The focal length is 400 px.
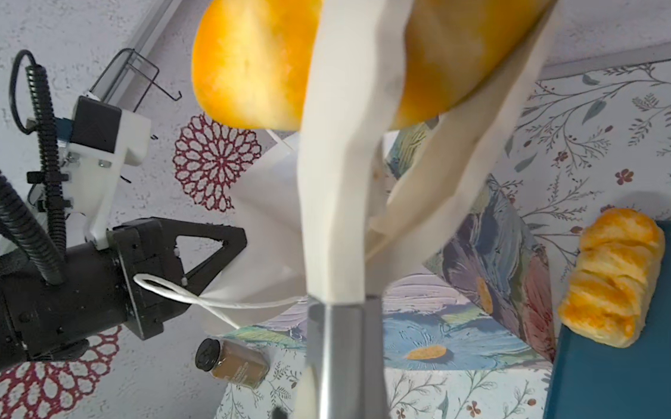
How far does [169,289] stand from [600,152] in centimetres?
45.0

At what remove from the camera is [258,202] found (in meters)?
0.360

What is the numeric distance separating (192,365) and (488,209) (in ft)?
1.990

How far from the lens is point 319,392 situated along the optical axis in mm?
67

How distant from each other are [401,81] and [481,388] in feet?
1.356

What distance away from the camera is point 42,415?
0.573 meters

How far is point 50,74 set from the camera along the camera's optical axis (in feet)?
1.836

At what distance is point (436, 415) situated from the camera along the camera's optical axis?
422mm

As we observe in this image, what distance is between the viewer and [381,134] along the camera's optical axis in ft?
0.216

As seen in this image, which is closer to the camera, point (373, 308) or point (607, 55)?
point (373, 308)

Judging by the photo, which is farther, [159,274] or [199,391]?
[199,391]

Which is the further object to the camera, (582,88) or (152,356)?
(152,356)

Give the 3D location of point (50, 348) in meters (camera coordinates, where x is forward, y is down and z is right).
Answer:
(0.241, 0.079, -0.172)

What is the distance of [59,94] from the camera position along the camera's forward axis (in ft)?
1.859

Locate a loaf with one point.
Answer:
[261,21]

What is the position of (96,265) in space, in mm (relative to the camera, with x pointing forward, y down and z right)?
(255, 34, -151)

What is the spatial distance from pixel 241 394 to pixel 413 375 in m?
0.322

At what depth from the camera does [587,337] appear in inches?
13.50
